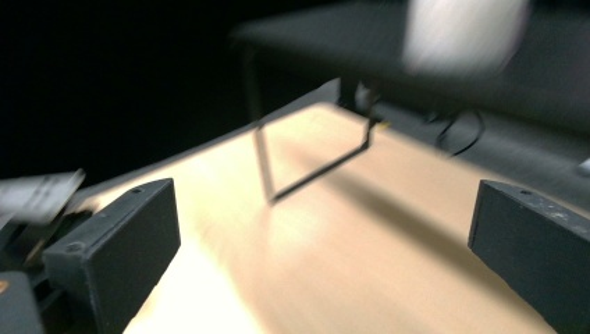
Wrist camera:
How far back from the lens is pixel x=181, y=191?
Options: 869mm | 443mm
443mm
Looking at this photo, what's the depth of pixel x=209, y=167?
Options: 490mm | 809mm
490mm
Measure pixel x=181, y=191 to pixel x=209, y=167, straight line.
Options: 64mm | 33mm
64mm
